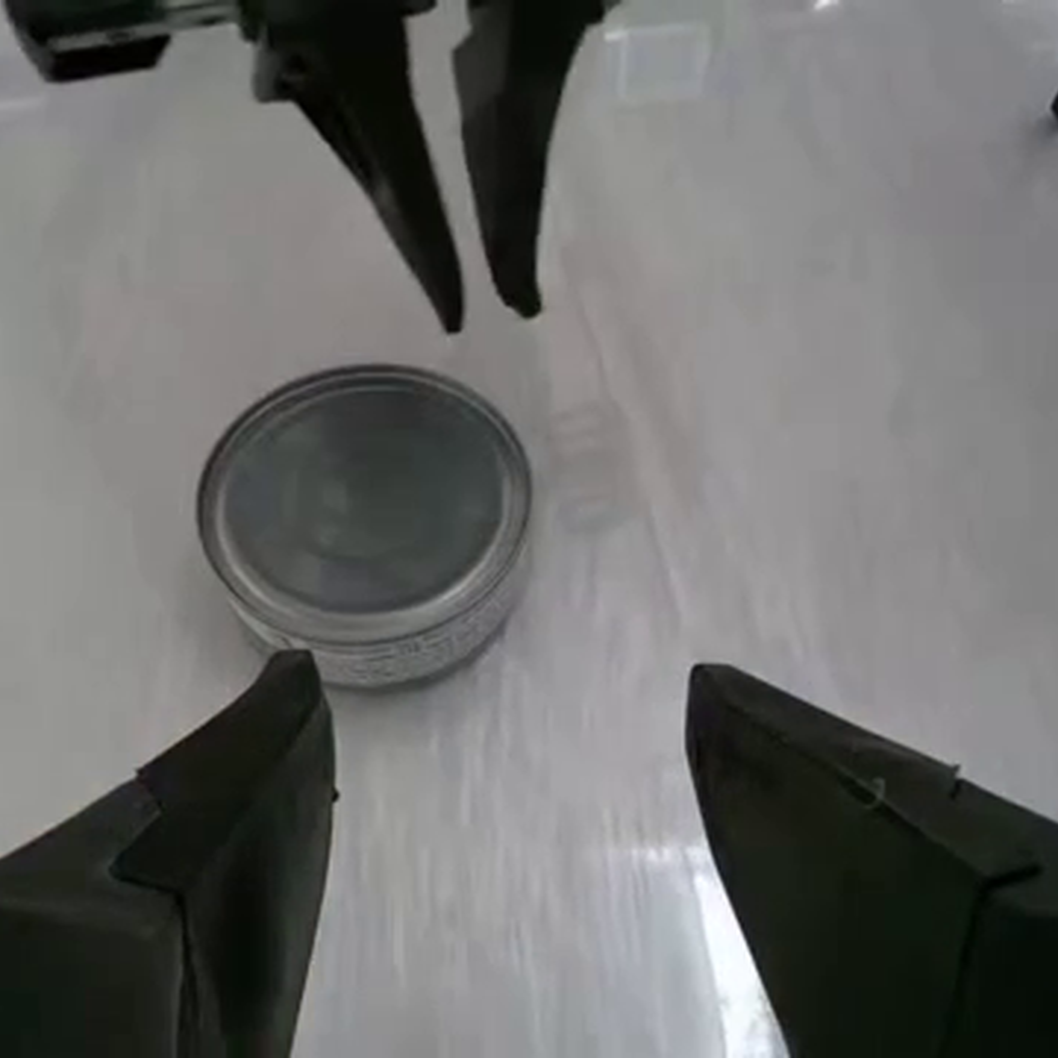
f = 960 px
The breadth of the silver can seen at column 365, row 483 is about 8.2 cm.
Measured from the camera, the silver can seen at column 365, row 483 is 25.0 cm away.
